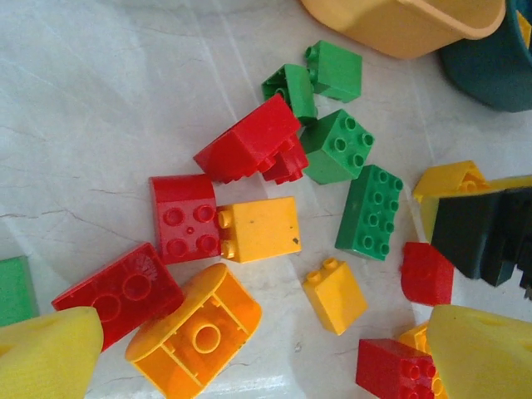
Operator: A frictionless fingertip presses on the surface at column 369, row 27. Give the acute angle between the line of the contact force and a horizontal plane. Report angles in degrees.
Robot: 9
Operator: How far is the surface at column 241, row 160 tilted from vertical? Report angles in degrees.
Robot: 1
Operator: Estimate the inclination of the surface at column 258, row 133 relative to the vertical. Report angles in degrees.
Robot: 89
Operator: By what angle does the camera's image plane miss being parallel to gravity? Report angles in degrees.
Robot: 63
